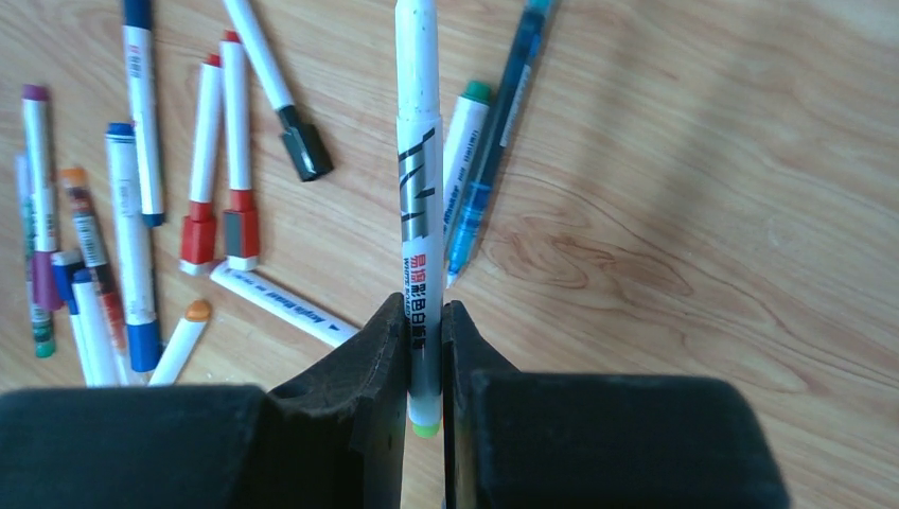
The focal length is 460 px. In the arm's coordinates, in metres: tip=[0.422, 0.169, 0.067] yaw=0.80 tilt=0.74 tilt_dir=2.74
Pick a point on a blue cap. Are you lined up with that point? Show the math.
Blue cap: at (141, 333)
Spot straight below the gripper: (468, 272)
Error right in the picture ~ -0.197 m
Error up in the picture ~ -0.049 m
Picture right, in the arm's axes = (cos(yaw), sin(yaw)) = (cos(0.80), sin(0.80)) = (0.697, 0.717)
Picture up, in the arm's axes = (-sin(yaw), cos(yaw)) = (-0.717, 0.697)
Move = error right * picture right + error up * picture up = -0.197 * (0.697, 0.717) + (-0.049) * (-0.717, 0.697) = (-0.102, -0.175) m
Target = tip + move = (0.422, 0.169) + (-0.102, -0.175) = (0.320, -0.006) m
Distance to move = sqrt((-0.102)**2 + (-0.175)**2) = 0.203 m
Lined up (within 0.02 m)? 0.203 >= 0.02, so no
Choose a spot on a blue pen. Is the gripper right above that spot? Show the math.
Blue pen: at (526, 45)
Spot straight below the gripper: (468, 272)
Error right in the picture ~ 0.025 m
Error up in the picture ~ 0.087 m
Picture right, in the arm's axes = (cos(yaw), sin(yaw)) = (cos(0.80), sin(0.80)) = (0.697, 0.717)
Picture up, in the arm's axes = (-sin(yaw), cos(yaw)) = (-0.717, 0.697)
Move = error right * picture right + error up * picture up = 0.025 * (0.697, 0.717) + 0.087 * (-0.717, 0.697) = (-0.045, 0.079) m
Target = tip + move = (0.422, 0.169) + (-0.045, 0.079) = (0.377, 0.248) m
Distance to move = sqrt((-0.045)**2 + 0.079**2) = 0.091 m
Lined up (within 0.02 m)? 0.091 >= 0.02, so no
